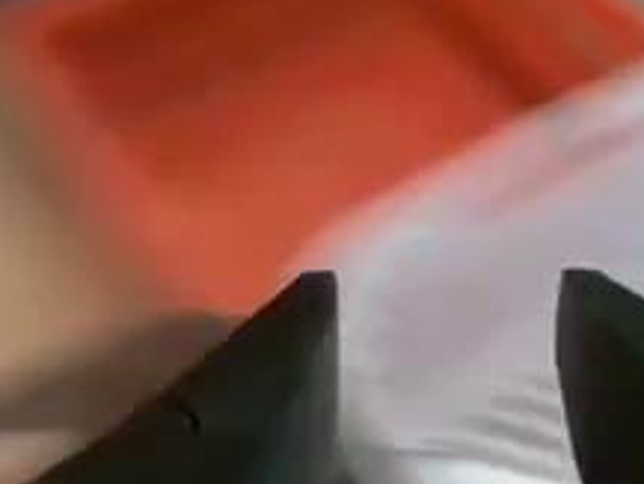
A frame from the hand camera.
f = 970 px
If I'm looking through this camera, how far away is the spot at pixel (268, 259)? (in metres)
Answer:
Depth: 0.265 metres.
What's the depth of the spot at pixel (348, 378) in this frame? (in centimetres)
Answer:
15.9 centimetres from the camera.
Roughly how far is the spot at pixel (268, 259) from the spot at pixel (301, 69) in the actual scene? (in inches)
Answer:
~2.7 inches
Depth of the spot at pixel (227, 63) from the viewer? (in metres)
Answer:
About 0.282 metres.
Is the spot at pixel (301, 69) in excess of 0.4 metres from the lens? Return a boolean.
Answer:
false
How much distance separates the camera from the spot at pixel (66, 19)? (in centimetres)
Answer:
Roughly 23.1 centimetres from the viewpoint.
